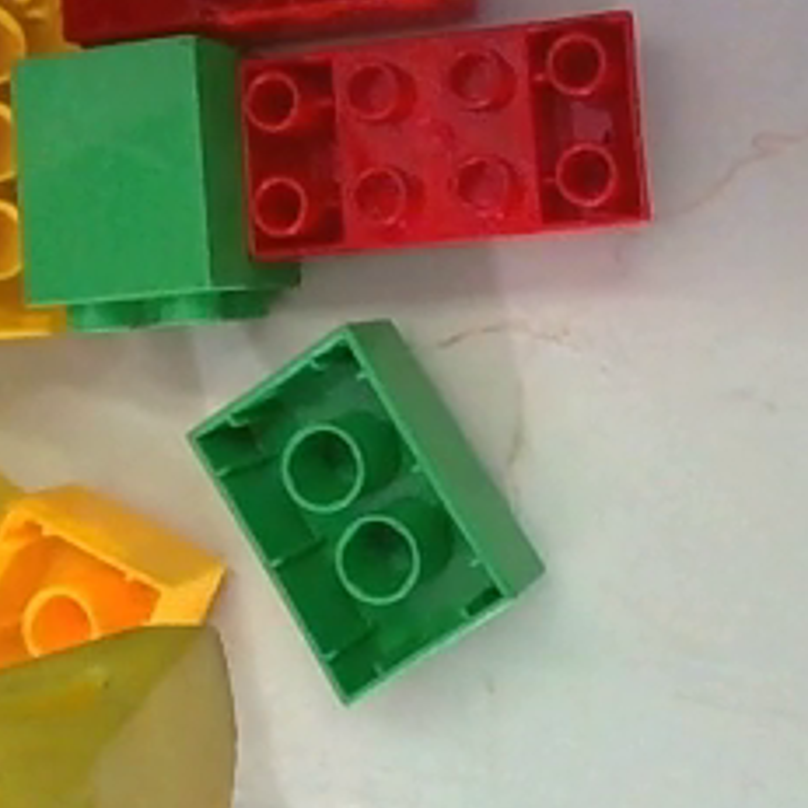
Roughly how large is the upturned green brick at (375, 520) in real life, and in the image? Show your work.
Actual size ≈ 4.7 cm
Edges: (284, 370), (448, 639)
Apparent size = sqrt((448 - 284)^2 + (639 - 370)^2) = 315 px
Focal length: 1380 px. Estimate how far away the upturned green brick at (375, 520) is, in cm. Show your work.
Depth = focal length * actual size / apparent size = 1380 * 4.7 / 315 = 20.6 cm
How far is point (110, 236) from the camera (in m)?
0.204
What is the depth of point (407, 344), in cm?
22.6
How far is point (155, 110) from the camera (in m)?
0.204
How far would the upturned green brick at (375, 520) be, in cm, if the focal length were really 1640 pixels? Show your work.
Depth = focal length * actual size / apparent size = 1640 * 4.7 / 315 = 24.5 cm
